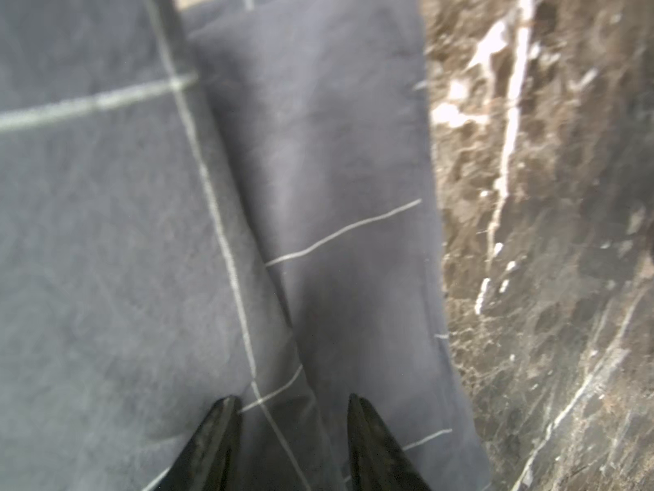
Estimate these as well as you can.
- the fabric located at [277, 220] in-plane TCP correction: 0 cm left; 5 cm up
- remaining fingertip advance to the fabric: 3 cm
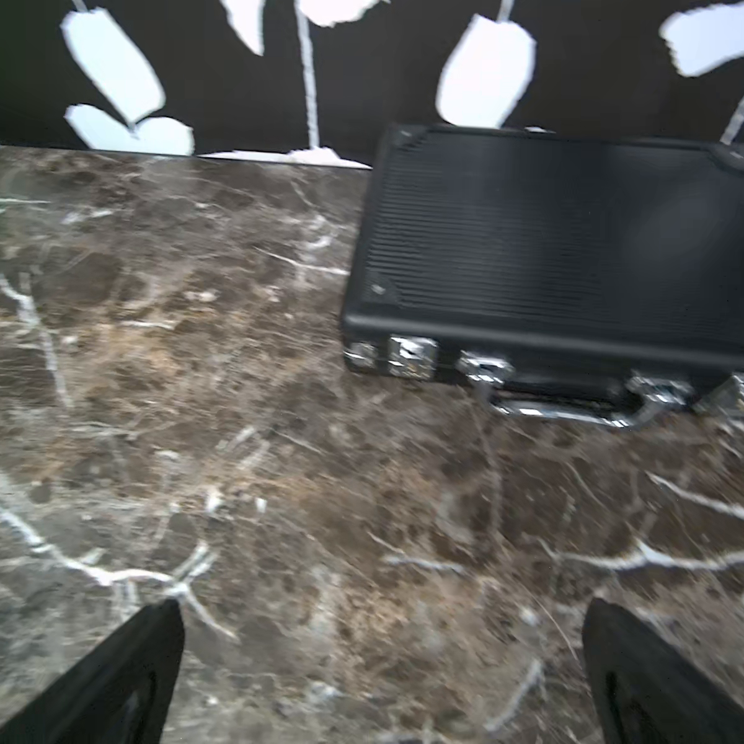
- the black latched case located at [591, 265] in-plane TCP correction: 14 cm right; 3 cm up
- remaining fingertip advance to the black latched case: 22 cm
